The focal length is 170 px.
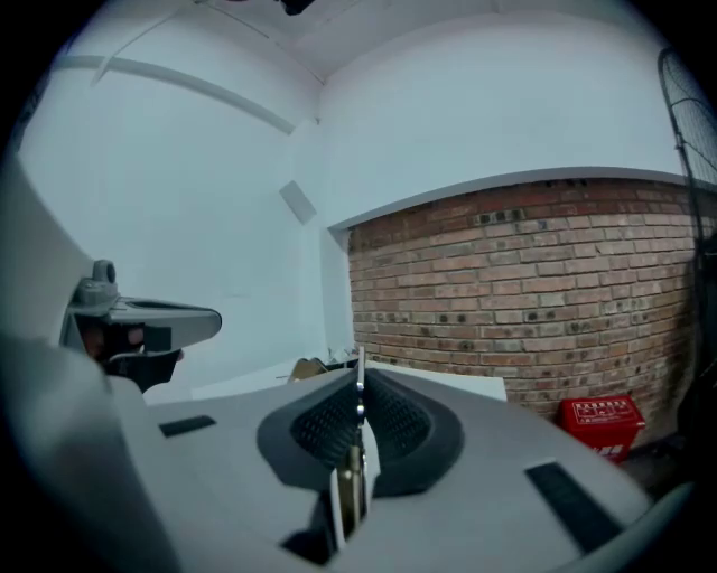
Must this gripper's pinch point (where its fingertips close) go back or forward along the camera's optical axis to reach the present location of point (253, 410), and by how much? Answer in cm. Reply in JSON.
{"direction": "back", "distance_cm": 5.5}

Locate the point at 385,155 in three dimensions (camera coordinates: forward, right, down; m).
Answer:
(0.684, 0.116, -0.619)

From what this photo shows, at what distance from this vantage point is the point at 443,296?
2.290 feet

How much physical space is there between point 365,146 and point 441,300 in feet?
2.86

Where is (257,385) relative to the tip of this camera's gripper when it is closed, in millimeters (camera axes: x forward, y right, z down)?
(361, -346, 288)

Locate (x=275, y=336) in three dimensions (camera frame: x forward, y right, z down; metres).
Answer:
(0.759, -0.425, 0.253)

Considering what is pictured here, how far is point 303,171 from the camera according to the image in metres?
0.79

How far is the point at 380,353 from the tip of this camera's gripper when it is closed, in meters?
0.84

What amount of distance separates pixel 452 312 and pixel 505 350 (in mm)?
279

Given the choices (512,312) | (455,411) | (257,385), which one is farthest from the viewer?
(512,312)

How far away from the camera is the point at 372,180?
0.73m

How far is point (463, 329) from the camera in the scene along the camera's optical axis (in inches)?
25.31

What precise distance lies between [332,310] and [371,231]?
487 mm

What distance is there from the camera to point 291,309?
33.75 inches

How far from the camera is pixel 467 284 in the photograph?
64.0 centimetres

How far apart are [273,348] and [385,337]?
568 mm

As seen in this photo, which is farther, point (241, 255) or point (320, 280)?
point (320, 280)

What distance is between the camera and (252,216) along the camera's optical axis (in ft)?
2.32

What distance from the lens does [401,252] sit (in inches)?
32.04

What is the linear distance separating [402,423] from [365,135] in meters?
1.11

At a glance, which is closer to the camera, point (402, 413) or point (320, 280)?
point (402, 413)

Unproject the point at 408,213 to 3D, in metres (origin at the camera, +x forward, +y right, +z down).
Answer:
(0.791, 0.233, -0.359)

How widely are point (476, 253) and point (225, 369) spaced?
1.15m

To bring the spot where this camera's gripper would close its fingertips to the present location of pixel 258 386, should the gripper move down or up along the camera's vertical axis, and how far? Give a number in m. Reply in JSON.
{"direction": "down", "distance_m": 0.289}

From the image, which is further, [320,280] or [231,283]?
[320,280]

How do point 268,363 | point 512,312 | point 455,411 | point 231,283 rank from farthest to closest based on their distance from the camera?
point 268,363 > point 231,283 > point 512,312 > point 455,411

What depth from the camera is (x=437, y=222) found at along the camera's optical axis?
71.2 cm
